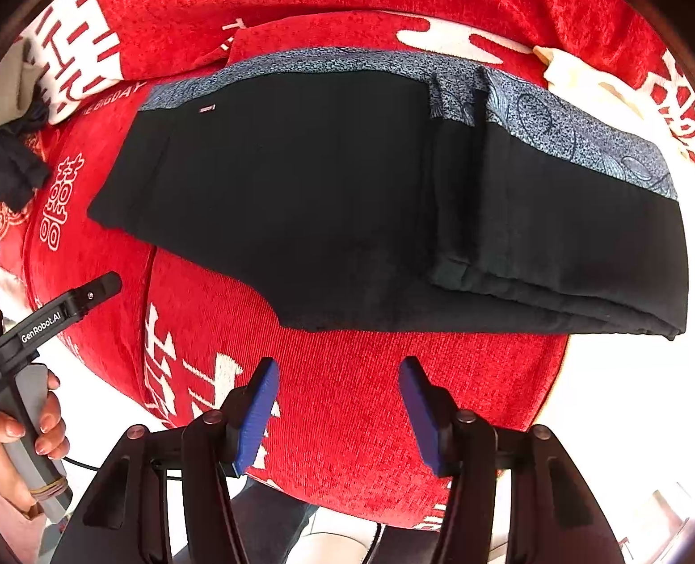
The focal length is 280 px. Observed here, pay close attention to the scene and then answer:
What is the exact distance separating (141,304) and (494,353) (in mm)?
341

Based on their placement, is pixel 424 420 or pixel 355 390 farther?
pixel 355 390

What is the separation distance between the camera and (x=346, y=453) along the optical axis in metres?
0.179

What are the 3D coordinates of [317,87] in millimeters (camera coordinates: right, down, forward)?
(-22, -157, 179)

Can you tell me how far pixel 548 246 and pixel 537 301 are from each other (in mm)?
33

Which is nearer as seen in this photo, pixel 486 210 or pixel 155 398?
pixel 486 210

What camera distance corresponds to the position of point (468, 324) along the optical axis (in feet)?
0.499

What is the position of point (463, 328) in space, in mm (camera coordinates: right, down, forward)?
(70, 27, 154)

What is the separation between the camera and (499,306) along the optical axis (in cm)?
14.3

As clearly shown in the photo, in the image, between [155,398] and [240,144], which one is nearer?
[240,144]

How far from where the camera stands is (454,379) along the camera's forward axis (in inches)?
6.43

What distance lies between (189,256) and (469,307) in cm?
21.4

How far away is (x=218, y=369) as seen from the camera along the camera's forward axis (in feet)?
0.688

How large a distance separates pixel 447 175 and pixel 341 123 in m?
0.089

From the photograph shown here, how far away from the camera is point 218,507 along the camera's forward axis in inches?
1.56

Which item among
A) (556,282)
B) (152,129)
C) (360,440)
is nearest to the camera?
(556,282)

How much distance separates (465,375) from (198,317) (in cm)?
21.9

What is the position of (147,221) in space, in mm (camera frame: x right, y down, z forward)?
(-199, -64, 217)

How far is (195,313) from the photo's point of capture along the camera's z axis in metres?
0.216

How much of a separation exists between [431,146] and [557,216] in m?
0.090

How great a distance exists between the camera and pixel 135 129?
23.0 cm

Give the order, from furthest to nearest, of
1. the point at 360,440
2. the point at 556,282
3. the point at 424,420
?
the point at 360,440, the point at 556,282, the point at 424,420

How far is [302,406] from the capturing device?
0.188m
